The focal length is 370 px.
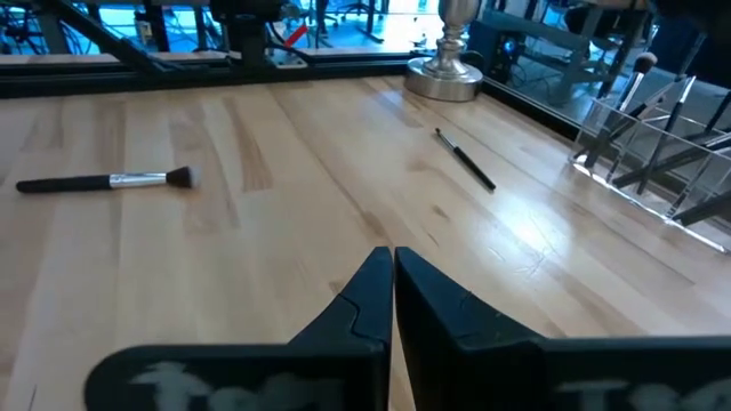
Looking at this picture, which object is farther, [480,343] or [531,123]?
[531,123]

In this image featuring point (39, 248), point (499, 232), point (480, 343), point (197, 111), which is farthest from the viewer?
point (197, 111)

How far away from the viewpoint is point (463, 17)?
1.803 ft

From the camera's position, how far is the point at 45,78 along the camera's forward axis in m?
0.462

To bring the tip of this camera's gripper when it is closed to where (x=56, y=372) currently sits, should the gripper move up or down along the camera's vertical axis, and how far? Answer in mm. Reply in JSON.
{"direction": "down", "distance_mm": 72}

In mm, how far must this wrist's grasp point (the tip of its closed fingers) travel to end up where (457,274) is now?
187

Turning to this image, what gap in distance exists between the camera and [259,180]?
358 mm

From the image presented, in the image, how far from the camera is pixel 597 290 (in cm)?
28.1

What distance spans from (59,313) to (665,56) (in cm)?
561.3

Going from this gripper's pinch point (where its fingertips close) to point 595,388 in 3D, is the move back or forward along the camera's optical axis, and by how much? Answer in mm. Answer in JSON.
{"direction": "back", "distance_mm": 74}

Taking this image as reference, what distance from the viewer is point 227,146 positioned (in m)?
0.406

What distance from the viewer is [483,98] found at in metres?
0.611

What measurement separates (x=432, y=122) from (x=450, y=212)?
0.672 feet

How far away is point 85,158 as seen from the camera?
360 mm

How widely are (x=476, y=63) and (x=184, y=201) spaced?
59.0cm

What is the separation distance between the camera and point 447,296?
0.241ft

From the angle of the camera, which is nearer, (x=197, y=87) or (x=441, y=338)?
(x=441, y=338)

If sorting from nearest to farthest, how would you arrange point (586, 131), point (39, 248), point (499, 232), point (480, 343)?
point (480, 343)
point (39, 248)
point (499, 232)
point (586, 131)

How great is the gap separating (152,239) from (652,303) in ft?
1.248

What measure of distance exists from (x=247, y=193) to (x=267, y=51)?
0.342 m

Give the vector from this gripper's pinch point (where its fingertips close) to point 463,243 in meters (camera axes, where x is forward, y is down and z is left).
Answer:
(0.202, 0.016, -0.073)

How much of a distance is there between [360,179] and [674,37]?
5350 millimetres

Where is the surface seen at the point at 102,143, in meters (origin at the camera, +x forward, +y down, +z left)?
(0.387, -0.062, 0.274)

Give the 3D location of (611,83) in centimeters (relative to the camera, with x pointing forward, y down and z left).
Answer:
(319.8, -103.0, -216.0)

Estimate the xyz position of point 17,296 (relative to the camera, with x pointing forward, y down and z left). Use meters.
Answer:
(0.230, 0.059, 0.216)

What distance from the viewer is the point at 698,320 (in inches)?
10.49

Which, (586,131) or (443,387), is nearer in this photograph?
(443,387)
